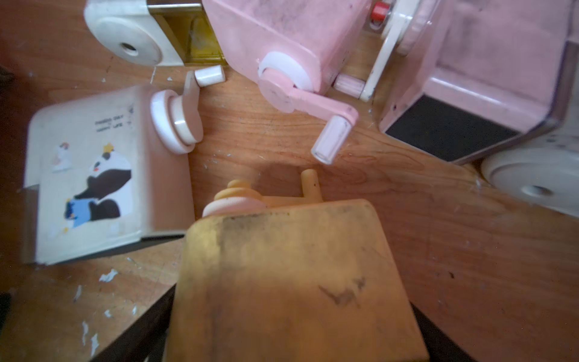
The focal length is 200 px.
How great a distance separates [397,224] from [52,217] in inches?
7.07

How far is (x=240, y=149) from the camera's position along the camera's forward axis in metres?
0.142

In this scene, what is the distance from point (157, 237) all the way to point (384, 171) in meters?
0.136

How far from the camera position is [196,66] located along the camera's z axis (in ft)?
0.518

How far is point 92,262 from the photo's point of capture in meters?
0.132

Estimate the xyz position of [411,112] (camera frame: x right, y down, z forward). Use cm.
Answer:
(6.8, -3.2, 10.8)

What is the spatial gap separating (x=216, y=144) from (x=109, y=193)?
67mm

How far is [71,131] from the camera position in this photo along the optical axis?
10.1 cm

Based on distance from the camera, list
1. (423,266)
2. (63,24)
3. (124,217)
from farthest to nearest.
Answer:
(63,24) → (423,266) → (124,217)

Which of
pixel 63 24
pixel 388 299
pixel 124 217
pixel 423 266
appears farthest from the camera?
pixel 63 24

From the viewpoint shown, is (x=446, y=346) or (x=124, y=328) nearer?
(x=446, y=346)

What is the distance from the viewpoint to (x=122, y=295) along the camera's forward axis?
4.98 inches

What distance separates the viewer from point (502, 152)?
0.107 m

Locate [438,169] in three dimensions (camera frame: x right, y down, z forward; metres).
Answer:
(0.102, -0.004, 0.132)

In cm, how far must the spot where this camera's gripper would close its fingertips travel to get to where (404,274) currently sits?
7.6

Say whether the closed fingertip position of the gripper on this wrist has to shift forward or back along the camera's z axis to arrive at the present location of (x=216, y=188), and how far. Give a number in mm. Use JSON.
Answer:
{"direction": "forward", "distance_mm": 41}

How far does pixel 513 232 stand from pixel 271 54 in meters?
0.173

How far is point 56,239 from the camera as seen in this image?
0.294 ft

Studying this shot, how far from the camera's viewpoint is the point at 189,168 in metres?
0.140

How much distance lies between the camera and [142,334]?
65 millimetres

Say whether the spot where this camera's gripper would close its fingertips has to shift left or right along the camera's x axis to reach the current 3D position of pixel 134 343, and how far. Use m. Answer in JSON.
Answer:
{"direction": "left", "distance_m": 0.047}

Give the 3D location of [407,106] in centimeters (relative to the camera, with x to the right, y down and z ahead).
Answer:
(6.5, -3.5, 10.7)

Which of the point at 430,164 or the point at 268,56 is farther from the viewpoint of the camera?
the point at 430,164

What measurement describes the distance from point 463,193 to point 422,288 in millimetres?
62

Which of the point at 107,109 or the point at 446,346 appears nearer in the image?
the point at 446,346

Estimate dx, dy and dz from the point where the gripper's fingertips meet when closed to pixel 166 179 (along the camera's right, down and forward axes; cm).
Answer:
(-6.4, -5.0, 1.4)

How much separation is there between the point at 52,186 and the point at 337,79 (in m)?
0.164
